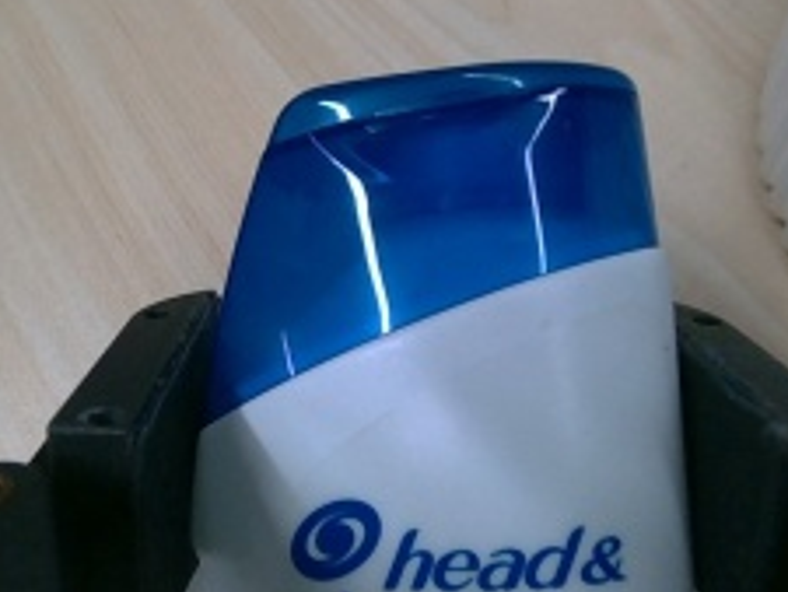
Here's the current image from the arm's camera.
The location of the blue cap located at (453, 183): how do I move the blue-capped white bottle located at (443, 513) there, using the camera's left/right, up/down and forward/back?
Right 0.1 cm; up 3.3 cm; forward 0.3 cm.

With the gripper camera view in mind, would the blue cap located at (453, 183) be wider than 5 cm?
No.

